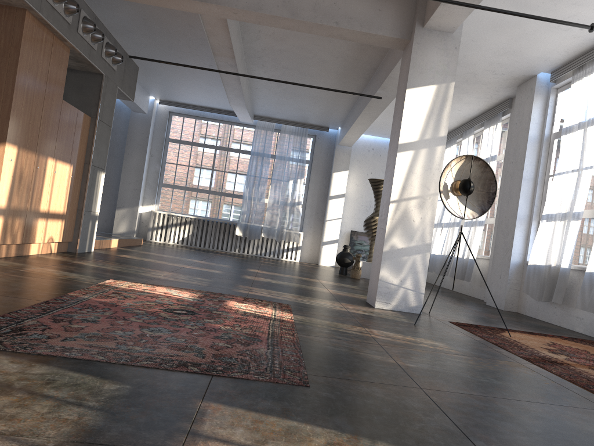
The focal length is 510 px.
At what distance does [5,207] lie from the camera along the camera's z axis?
18.6 ft

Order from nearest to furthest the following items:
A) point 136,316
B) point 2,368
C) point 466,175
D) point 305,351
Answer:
point 2,368 < point 305,351 < point 136,316 < point 466,175

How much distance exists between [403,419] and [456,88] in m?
8.73

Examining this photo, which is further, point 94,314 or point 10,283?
point 10,283

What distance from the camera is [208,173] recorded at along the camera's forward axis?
48.6ft

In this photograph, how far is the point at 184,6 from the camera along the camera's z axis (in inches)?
253

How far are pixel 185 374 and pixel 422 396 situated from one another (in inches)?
47.0

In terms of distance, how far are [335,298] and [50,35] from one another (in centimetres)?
470

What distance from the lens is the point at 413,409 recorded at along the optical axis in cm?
240

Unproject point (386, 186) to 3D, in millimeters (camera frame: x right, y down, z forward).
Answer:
(868, -622, 6642)

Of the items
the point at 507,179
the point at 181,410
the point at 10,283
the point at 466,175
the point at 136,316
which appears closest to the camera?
the point at 181,410

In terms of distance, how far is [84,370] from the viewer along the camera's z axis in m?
2.27

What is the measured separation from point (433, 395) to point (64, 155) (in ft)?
20.4

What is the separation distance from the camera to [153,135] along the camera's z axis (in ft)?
48.3

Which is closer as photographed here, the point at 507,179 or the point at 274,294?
the point at 274,294

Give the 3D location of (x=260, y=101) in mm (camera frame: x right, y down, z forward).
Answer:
(-1495, -3359, 13054)

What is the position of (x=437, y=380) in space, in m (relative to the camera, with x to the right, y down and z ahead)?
(0.70, 0.86, 3.02)

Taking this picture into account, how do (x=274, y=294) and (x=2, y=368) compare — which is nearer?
(x=2, y=368)

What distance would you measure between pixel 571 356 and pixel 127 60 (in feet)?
26.1

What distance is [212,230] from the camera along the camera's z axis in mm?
14520

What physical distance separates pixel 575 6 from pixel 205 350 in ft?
19.9

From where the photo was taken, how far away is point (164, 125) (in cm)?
1474

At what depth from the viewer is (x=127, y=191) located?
14.3m
